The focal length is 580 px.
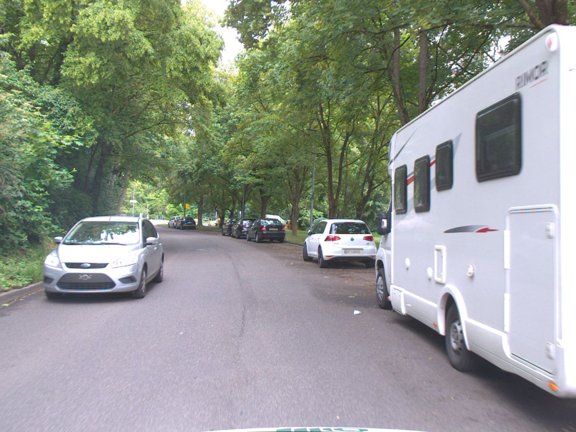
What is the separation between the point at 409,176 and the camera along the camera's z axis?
25.5 ft

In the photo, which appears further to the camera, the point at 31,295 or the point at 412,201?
the point at 31,295

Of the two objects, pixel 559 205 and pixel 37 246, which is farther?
pixel 37 246

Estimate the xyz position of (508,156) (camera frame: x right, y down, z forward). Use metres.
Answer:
(1.87, -0.48, 4.91)

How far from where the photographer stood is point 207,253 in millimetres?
24586

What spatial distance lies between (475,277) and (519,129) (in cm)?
147

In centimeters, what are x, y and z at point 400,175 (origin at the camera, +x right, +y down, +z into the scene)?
(160, -54, 825)

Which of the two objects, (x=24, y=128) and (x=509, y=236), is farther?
(x=24, y=128)

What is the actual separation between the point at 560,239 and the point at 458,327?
2334mm

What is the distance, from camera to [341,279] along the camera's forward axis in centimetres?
1449

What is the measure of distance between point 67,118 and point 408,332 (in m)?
13.8

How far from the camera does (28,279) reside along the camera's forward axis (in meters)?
11.4

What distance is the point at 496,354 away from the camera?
198 inches

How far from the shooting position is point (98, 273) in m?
10.6

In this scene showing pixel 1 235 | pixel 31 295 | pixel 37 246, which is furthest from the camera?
pixel 37 246

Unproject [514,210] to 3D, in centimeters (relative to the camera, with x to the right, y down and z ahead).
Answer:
(181, -4, 465)

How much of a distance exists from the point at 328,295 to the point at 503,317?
6805 mm

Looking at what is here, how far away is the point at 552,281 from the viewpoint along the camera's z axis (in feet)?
13.2

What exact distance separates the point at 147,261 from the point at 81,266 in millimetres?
1198

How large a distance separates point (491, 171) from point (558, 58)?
1439mm

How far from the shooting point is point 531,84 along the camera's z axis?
4349 millimetres

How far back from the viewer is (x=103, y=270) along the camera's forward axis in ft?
34.7

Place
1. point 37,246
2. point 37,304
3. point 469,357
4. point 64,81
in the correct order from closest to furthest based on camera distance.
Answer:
point 469,357, point 37,304, point 37,246, point 64,81
